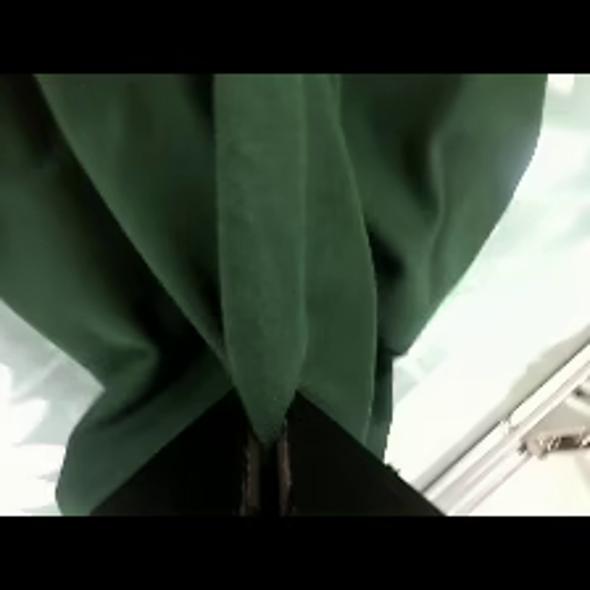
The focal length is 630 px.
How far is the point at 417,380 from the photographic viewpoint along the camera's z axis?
1.061 feet

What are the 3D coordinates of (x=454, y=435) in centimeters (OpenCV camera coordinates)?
(9.8, 7.1, 34.3)

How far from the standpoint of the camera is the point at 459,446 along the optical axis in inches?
13.61

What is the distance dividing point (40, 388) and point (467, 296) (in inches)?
8.09

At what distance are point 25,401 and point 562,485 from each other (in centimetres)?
30.3

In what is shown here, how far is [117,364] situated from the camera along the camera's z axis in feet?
0.833

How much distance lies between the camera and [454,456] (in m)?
0.346

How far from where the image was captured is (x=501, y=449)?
1.149 ft

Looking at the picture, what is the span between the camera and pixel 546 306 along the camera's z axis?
1.116 feet

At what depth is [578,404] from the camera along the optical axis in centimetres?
34.0

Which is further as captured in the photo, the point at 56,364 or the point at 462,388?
the point at 462,388

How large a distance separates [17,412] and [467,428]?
0.229 metres

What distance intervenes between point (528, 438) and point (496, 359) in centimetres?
4.9

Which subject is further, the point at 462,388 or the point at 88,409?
the point at 462,388

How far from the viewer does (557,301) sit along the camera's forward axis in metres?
0.342

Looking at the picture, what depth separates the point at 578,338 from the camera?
354mm

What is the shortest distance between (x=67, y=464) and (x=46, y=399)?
29mm

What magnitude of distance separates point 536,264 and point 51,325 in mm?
239

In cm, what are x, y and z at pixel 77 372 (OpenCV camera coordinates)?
(-8.0, 2.8, 25.9)

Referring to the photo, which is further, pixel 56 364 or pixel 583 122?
pixel 583 122

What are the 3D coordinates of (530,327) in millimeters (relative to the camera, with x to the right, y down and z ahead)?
(138, 12, 340)
